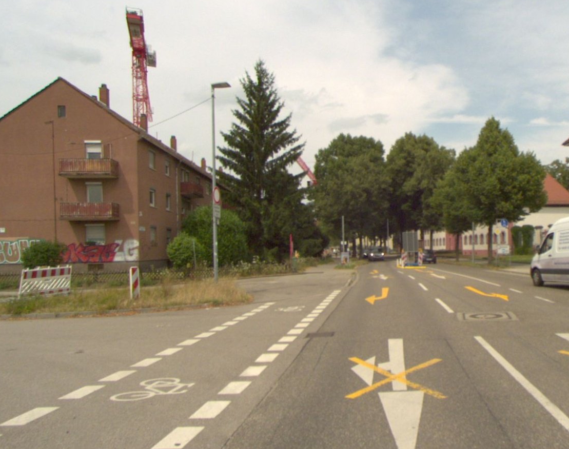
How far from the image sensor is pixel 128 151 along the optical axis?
34.4 m

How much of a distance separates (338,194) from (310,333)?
146 ft

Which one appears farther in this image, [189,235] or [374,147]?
[374,147]

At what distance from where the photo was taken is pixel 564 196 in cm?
5869

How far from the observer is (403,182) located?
61.4 meters

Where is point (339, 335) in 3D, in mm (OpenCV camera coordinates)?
(1148, 2210, 9117)

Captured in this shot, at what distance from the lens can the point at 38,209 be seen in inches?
1367

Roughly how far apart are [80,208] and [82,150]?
4.09 m

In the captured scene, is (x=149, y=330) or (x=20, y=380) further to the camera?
(x=149, y=330)

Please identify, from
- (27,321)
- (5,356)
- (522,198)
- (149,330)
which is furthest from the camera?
(522,198)

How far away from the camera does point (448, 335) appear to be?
8173mm

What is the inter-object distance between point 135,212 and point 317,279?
1611 cm

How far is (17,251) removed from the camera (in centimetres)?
3472

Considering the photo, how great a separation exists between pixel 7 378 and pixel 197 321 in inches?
201

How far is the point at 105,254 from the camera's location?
34.2 m

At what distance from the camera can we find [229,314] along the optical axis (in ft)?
43.9

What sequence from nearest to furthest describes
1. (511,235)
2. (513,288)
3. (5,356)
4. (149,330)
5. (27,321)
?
(5,356), (149,330), (27,321), (513,288), (511,235)

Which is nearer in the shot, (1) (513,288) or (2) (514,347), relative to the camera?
(2) (514,347)

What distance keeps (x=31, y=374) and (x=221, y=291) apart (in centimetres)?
792

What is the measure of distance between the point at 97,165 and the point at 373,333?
2858cm

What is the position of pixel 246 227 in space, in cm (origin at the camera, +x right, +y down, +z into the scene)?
(-261, 32, 3978)

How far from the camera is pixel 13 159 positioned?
34996 millimetres

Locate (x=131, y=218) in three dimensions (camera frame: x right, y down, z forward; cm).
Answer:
(-959, -29, 3413)
